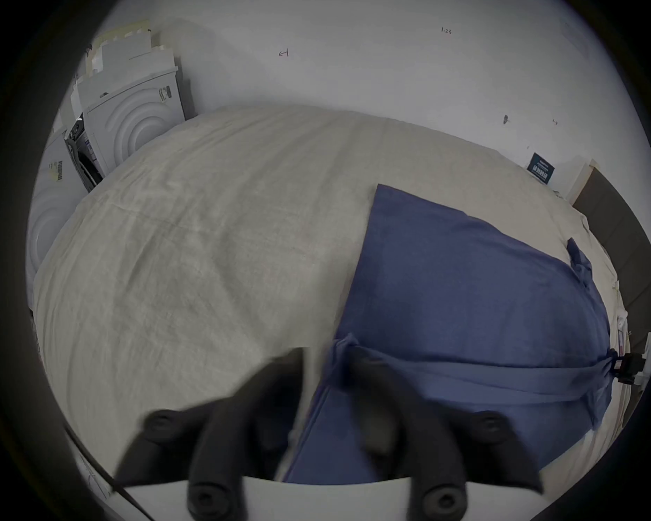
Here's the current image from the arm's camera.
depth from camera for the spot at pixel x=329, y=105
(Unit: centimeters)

~69.7 centimeters

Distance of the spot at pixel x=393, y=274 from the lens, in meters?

~0.172 meters

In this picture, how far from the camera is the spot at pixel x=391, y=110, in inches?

~25.1 inches

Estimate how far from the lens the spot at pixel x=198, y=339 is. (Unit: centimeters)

~13.3 centimeters

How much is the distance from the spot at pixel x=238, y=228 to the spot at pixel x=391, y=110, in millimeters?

~822 millimeters

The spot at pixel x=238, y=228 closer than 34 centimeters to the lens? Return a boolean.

True

